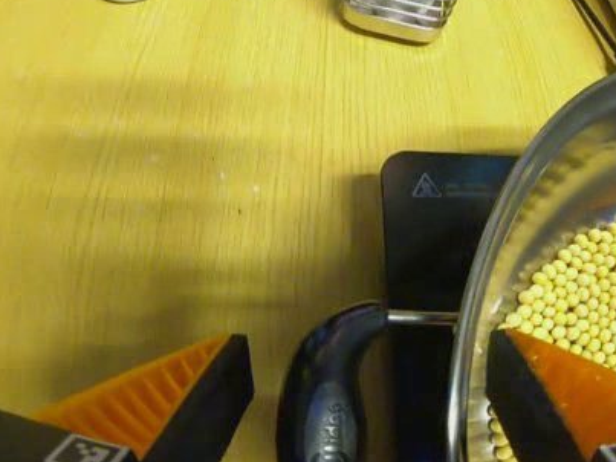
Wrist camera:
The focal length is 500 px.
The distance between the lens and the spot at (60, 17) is 29.4 cm.
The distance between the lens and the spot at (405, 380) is 18.2 cm.
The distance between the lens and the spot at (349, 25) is 30.9 cm.
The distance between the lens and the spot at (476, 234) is 20.0 cm.
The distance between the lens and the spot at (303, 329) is 23.6 cm.
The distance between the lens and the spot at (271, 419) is 21.8 cm.
